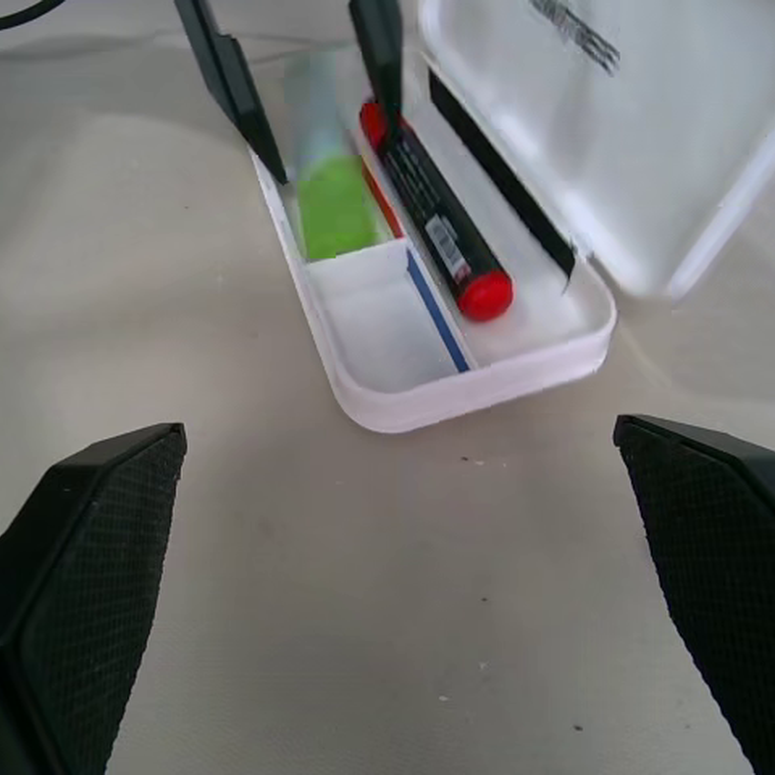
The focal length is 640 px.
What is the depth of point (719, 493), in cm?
7.5
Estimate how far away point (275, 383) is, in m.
0.219
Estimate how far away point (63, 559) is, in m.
0.062
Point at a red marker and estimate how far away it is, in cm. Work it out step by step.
Position in the image: (435, 226)
Endpoints: (412, 220), (455, 197)
Apparent size = sqrt((455 - 412)^2 + (220 - 197)^2) = 49 px
Actual size: about 1.7 cm
Depth = focal length * actual size / apparent size = 640 * 1.7 / 49 = 22.2 cm
